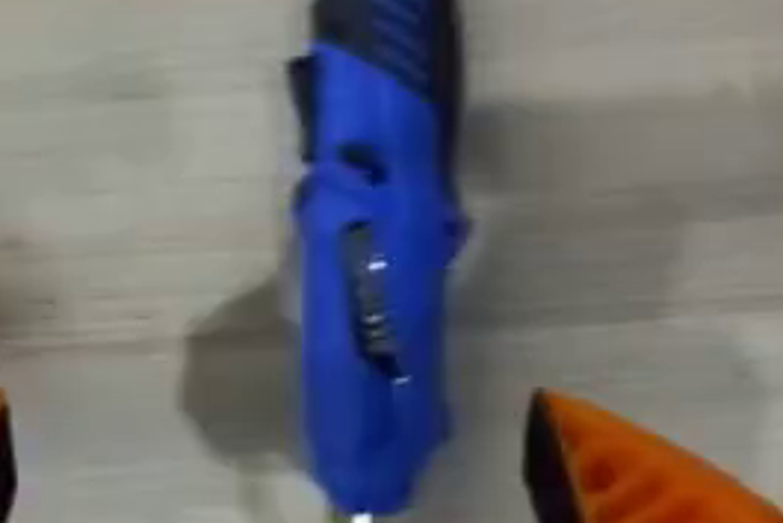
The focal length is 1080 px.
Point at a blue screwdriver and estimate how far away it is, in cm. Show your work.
Position in the image: (379, 69)
Opposite edges: (299, 229), (465, 226)
Size in the image = √((465 − 299)² + (229 − 226)²) = 166 px
Actual size ≈ 5.3 cm
Distance = focal length × actual size / size in the image = 1080 × 5.3 / 166 = 34.5 cm
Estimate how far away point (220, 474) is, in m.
0.395
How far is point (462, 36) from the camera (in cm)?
36.9
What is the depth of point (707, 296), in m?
0.368
